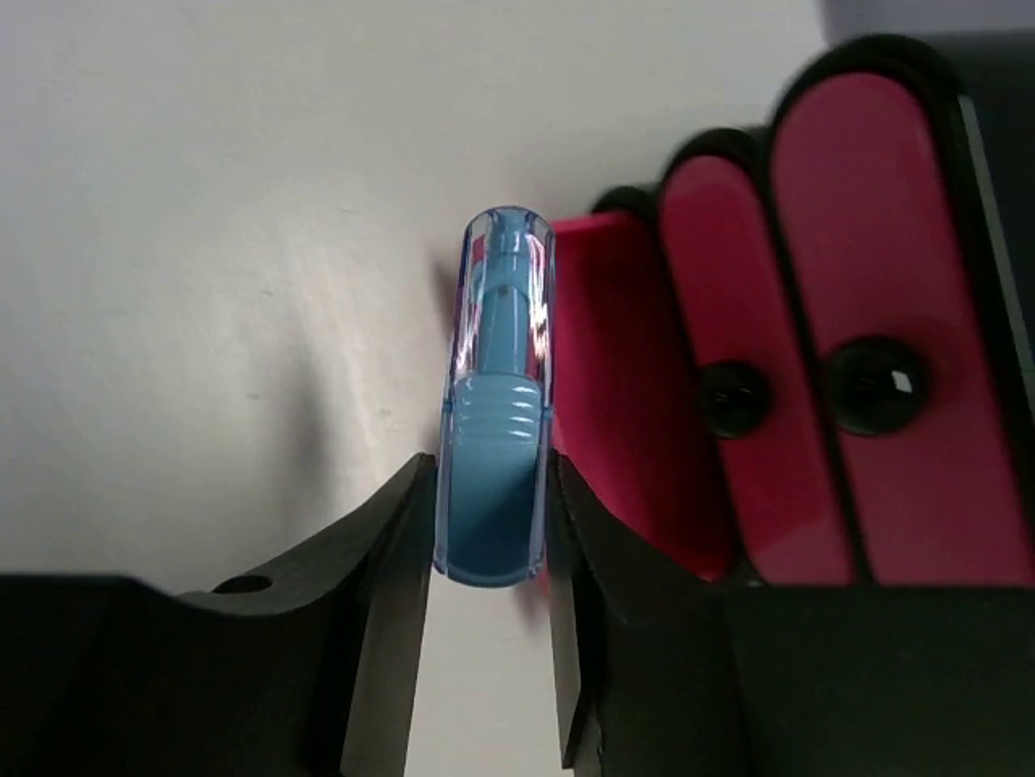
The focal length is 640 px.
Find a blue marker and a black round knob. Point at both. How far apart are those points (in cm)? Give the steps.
Blue marker: at (497, 403), depth ~ 14.0 cm
Black round knob: at (878, 384), depth ~ 17.7 cm
Difference across the image ~ 10.6 cm
Depth difference = 17.7 - 14.0 = 3.7 cm
Total distance = sqrt(difference across the image**2 + depth difference**2) = sqrt(10.6**2 + 3.7**2) = 11.2 cm
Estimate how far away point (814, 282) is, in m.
0.203
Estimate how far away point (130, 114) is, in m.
0.238
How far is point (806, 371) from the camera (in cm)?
21.7
